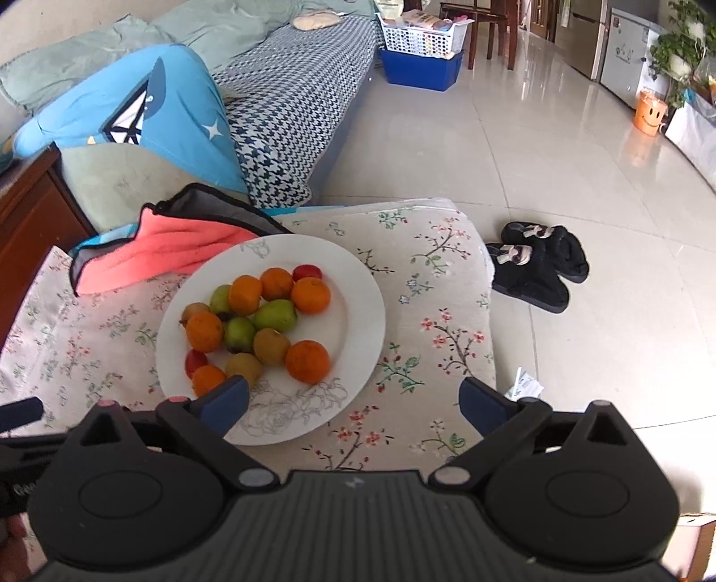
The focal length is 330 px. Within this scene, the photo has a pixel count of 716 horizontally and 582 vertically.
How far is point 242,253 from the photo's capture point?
1.063ft

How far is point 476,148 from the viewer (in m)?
1.014

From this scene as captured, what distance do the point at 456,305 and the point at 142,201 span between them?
440 millimetres

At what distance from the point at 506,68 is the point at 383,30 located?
3.431ft

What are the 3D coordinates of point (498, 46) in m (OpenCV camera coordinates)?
(1.138, -1.989, 1.845)

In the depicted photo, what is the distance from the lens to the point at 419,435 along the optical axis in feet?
0.725

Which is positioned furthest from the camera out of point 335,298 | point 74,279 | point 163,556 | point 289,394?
point 74,279

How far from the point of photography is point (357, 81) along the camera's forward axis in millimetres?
1035

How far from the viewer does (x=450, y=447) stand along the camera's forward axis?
21.3 cm

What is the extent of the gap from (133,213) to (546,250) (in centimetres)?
78.2

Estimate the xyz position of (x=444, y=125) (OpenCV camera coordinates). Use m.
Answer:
(0.355, -0.680, 1.130)

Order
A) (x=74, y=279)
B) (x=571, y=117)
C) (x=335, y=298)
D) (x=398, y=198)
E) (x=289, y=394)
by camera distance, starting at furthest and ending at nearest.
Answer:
(x=571, y=117)
(x=398, y=198)
(x=74, y=279)
(x=335, y=298)
(x=289, y=394)

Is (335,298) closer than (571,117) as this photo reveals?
Yes

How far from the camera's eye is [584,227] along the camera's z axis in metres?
0.764

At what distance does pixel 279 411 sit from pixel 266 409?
1.0 cm

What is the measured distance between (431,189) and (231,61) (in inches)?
30.98

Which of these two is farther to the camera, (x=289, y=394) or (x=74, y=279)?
(x=74, y=279)

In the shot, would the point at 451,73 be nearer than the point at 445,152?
No

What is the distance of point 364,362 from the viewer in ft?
0.797

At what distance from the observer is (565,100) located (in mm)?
1363

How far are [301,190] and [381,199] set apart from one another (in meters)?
0.362

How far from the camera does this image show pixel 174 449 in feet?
0.241

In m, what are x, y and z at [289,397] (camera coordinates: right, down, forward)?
(-0.047, 0.072, 0.241)
